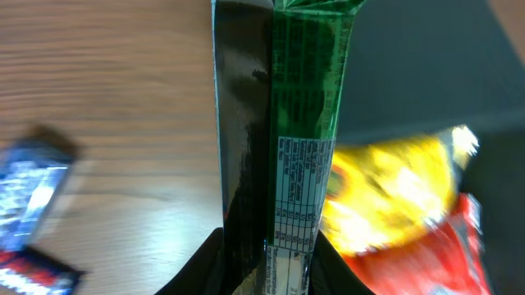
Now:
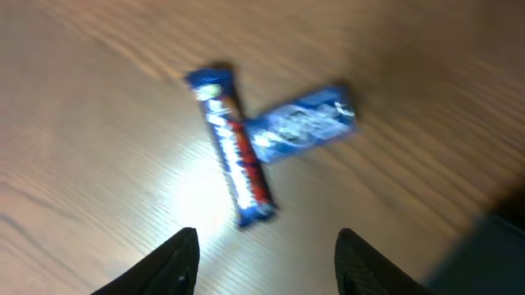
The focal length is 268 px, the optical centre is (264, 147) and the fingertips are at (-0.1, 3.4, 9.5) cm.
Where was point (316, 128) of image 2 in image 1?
[27, 188]
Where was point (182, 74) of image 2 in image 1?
out of view
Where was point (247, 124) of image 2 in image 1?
out of view
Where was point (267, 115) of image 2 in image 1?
out of view
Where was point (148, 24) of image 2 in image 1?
out of view
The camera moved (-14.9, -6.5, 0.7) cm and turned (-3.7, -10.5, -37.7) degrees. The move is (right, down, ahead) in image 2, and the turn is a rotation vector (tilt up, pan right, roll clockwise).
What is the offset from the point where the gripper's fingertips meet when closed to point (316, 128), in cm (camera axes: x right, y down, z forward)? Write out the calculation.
In image 1: (27, 188)
Lens distortion: small
With the camera's turn undone = (27, 188) rotated by (3.7, 10.5, 37.7) degrees = (125, 47)
Parallax in x = 125 - 316 = -191 px
Pixels from centre = 125 - 264 = -139 px
Depth = (focal length · move right - pixels from centre · move ahead) / parallax = (268 · (-14.9) - (-139) · 0.7) / (-191) = (-3993.2 - (-97.3)) / (-191) = -3895.9 / (-191) = 20.4 cm
Right of the camera = (x - centre x) · depth / focal length = (316 - 264) · 20.4 / 268 = 4.0 cm
Down from the camera = (y - centre y) · depth / focal length = (128 - 147) · 20.4 / 268 = -1.4 cm
Offset = (right, down, depth) - fingertips = (4.0, -1.4, 20.4) - (-0.1, 3.4, 9.5) = (4.1, -4.8, 10.9) cm
Between the fingers? no
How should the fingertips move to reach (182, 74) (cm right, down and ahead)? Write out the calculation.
In image 1: out of view, so can't triangulate
Estimated depth ≈ 23.8 cm
Right of the camera = (x - centre x) · depth / focal length = (182 - 264) · 23.8 / 268 = -7.3 cm
Down from the camera = (y - centre y) · depth / focal length = (74 - 147) · 23.8 / 268 = -6.5 cm
Offset = (right, down, depth) - fingertips = (-7.3, -6.5, 23.8) - (-0.1, 3.4, 9.5) = (-7.2, -9.9, 14.3) cm
Between the fingers? no
